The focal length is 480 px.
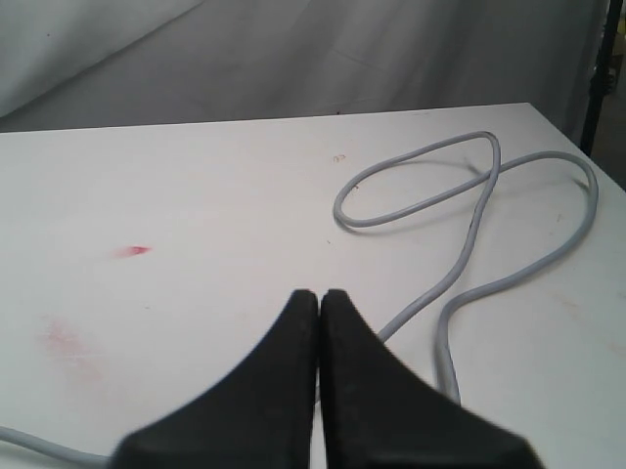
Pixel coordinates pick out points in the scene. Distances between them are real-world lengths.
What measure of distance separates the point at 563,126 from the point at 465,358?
0.83m

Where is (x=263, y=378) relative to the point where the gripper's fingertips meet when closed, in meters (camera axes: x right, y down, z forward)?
(-0.009, -0.008, -0.045)

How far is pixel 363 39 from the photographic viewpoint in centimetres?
90.4

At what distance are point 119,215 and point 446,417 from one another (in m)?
0.47

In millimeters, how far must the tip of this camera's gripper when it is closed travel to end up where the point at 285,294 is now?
264

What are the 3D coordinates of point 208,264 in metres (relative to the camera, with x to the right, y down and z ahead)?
(-0.089, 0.044, 0.417)

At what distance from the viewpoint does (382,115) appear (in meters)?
0.66

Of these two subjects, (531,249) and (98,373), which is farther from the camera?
(531,249)

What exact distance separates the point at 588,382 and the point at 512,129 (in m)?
0.38

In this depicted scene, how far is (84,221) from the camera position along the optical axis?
481mm

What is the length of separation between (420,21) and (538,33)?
21.9 centimetres

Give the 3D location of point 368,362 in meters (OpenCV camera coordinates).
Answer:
(0.009, 0.025, 0.081)

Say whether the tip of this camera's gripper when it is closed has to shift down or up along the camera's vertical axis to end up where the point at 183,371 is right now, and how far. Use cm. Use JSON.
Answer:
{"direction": "down", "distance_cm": 7.3}

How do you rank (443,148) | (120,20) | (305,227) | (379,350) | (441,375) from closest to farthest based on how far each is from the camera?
(379,350)
(441,375)
(305,227)
(443,148)
(120,20)

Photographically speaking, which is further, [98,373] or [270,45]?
[270,45]

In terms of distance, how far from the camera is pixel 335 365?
3.23 inches

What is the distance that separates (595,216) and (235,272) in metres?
0.33

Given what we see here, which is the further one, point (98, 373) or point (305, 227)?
point (305, 227)

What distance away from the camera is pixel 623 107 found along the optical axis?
955mm

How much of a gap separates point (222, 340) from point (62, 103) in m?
0.79

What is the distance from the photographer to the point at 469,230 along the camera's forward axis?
0.43 meters

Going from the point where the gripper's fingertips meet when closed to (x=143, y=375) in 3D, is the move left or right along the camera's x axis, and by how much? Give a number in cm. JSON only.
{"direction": "left", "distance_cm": 11.4}

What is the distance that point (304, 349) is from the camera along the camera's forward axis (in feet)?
0.28

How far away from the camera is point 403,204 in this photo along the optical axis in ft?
1.57

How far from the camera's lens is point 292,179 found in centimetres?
53.2

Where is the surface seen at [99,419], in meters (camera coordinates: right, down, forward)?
(-0.130, 0.127, 0.298)

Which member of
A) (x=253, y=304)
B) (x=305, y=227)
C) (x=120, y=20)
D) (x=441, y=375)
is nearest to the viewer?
(x=441, y=375)
